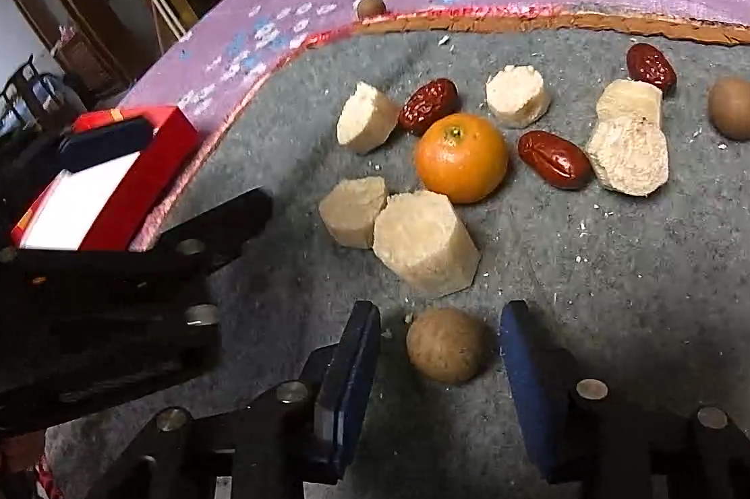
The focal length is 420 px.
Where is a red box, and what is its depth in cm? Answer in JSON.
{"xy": [103, 182], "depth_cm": 26.8}
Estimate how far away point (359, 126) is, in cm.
18.0
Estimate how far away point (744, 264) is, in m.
0.110
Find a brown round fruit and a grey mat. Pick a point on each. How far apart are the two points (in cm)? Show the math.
Brown round fruit: at (446, 344), depth ≈ 11.1 cm
Grey mat: at (697, 282), depth ≈ 11.4 cm
Difference across the image ≈ 8.2 cm
Depth difference = 11.4 - 11.1 = 0.3 cm
Total distance = √(difference across the image² + depth difference²) = √(8.2² + 0.3²) = 8.2 cm
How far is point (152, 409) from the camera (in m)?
0.138
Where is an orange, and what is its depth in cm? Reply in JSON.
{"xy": [461, 158], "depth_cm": 14.2}
